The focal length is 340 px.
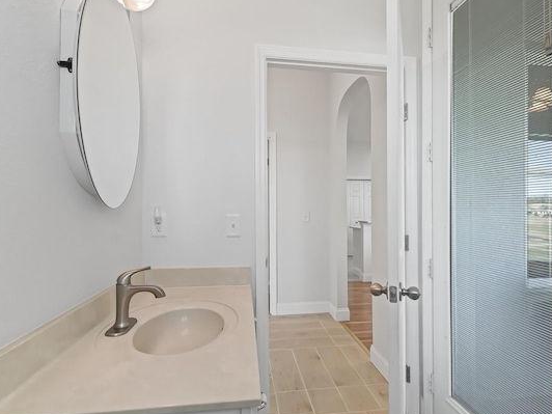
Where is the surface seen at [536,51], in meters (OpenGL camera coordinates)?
(0.91, 0.54, -1.11)

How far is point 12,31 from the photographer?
2.53 feet

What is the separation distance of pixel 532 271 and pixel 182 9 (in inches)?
75.5

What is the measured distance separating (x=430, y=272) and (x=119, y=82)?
5.53ft

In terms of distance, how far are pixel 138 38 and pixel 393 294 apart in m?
1.61

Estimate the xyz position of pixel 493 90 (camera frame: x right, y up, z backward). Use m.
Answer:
(0.90, 0.48, -1.34)

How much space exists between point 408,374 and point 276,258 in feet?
6.57

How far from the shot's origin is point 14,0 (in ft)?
2.53

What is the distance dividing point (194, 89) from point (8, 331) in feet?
4.23

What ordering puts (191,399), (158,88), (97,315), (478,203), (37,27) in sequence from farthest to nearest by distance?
(158,88) → (478,203) → (97,315) → (37,27) → (191,399)

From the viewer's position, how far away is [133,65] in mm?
1427

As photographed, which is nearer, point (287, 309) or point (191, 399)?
point (191, 399)

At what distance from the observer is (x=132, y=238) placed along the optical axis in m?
1.58

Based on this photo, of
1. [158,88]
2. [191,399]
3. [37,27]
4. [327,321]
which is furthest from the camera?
[327,321]

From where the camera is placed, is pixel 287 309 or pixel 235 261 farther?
pixel 287 309

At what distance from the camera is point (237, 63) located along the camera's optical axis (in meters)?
1.73

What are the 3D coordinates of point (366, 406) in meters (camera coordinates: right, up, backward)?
(0.54, -1.18, -2.02)

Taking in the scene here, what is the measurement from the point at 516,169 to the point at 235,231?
1260mm

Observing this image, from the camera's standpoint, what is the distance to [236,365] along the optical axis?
2.71ft

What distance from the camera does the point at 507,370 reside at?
1.29 m

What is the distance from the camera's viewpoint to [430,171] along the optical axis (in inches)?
68.7

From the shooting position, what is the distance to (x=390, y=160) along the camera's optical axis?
117 centimetres
